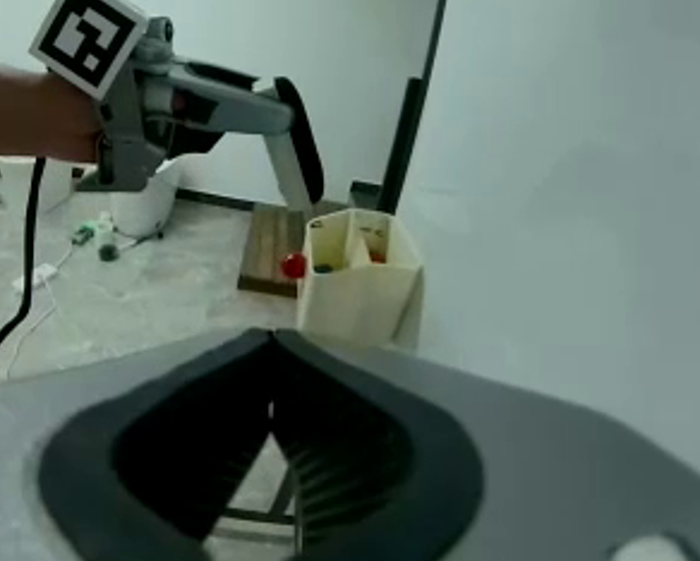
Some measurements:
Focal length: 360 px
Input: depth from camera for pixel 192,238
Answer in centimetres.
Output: It's about 206.0 cm away.
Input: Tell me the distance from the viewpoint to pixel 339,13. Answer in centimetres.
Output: 191.4 cm, roughly.
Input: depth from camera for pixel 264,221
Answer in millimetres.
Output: Looks like 2302 mm.
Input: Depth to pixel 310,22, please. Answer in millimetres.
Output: It's about 1915 mm away.
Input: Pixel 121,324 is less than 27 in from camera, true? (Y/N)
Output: N
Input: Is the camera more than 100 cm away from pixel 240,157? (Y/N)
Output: Y
